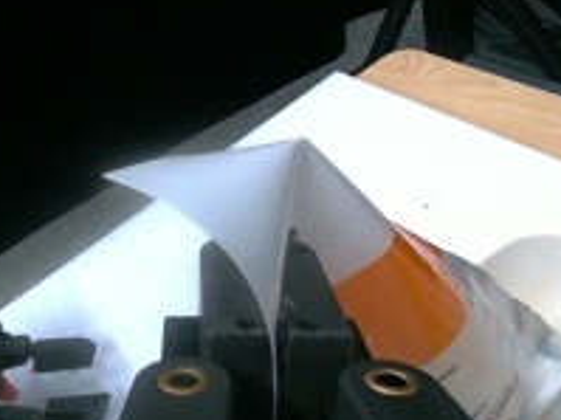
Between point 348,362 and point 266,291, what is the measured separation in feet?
0.055

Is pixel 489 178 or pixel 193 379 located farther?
pixel 489 178

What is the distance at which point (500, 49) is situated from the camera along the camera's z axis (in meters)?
1.610

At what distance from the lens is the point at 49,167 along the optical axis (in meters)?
1.148

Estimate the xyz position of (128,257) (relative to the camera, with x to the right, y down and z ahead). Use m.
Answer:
(-0.123, 0.039, 0.485)

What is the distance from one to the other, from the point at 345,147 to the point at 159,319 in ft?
0.672

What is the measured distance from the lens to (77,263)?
0.494m

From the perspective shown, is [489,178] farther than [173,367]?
Yes

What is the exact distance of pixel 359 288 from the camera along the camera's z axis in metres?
0.146

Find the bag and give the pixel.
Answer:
(404,303)

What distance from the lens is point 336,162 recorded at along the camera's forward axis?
50.2cm

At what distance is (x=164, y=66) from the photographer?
3.948 feet

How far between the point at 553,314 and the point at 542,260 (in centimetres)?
2.8

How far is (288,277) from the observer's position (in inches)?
3.71

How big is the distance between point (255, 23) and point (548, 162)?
947 mm

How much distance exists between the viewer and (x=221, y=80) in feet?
4.290

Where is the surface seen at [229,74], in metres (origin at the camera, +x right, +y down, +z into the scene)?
(-0.110, -0.283, 1.313)

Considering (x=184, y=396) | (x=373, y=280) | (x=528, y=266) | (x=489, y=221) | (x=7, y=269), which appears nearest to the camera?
(x=184, y=396)
